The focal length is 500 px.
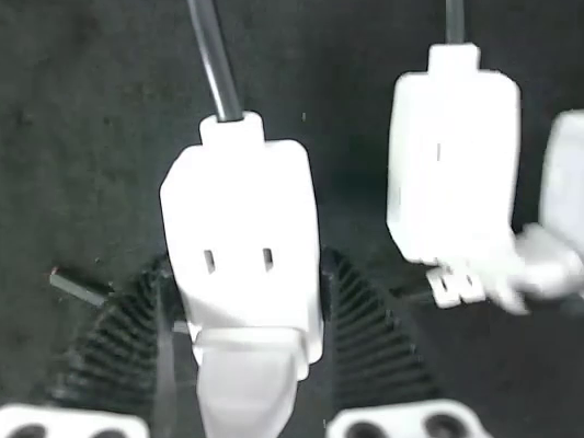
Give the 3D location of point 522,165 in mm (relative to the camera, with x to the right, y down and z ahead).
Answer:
(69, -16, 153)

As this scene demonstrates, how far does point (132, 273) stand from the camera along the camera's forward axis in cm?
16.6

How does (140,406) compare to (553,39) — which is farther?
(553,39)

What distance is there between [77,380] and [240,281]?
38 millimetres

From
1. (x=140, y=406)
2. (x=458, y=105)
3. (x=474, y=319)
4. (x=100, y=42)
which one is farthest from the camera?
(x=474, y=319)

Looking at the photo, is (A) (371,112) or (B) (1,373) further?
(B) (1,373)

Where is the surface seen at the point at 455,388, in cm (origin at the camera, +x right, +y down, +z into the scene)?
(2.8, 2.9, 8.9)

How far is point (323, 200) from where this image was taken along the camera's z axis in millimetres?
157

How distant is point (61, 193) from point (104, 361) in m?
0.081

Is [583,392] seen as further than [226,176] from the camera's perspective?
Yes

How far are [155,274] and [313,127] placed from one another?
63 millimetres

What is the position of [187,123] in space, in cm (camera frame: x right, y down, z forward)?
(-3.1, -2.8, 14.5)

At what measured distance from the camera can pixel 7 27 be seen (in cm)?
13.3

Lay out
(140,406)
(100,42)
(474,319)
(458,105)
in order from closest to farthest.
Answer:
1. (140,406)
2. (458,105)
3. (100,42)
4. (474,319)

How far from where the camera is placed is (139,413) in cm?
8.3

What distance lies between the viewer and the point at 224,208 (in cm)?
10.4

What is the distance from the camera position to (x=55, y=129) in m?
0.145

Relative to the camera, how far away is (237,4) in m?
0.132

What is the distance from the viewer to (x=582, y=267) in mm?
129

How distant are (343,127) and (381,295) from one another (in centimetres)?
5.6

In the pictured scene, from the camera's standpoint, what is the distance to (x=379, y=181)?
15.4cm

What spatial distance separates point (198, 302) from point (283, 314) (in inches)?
0.77
